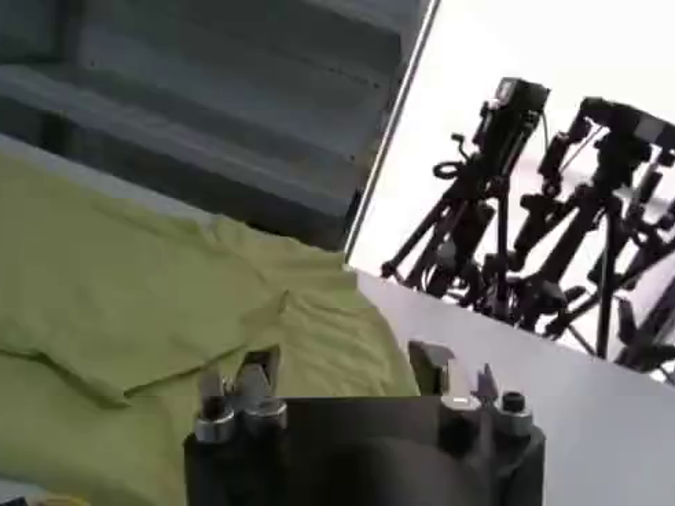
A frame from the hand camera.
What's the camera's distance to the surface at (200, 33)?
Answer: approximately 120.9 centimeters
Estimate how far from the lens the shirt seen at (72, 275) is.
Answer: approximately 33.2 centimeters
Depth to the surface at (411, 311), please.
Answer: approximately 45.1 centimeters
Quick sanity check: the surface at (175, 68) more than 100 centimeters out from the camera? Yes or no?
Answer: yes
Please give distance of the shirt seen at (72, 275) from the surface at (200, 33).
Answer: approximately 107.3 centimeters
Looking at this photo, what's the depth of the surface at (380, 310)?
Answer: approximately 43.4 centimeters
